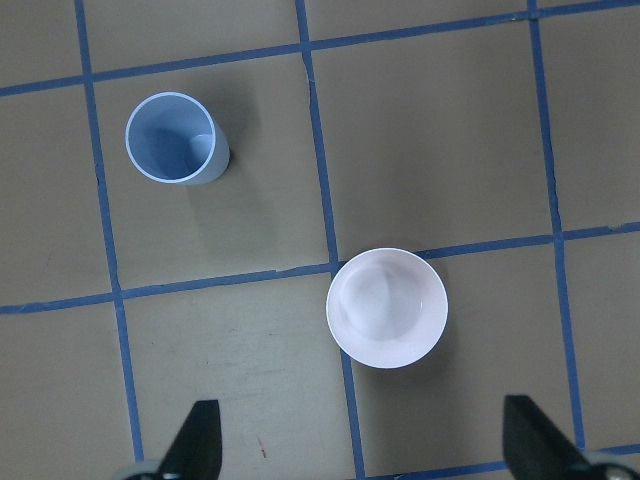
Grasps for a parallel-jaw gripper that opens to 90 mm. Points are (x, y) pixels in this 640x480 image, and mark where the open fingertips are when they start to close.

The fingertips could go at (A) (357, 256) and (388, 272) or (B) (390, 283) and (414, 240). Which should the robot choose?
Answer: B

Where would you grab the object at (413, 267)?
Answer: [[405, 318], [449, 334]]

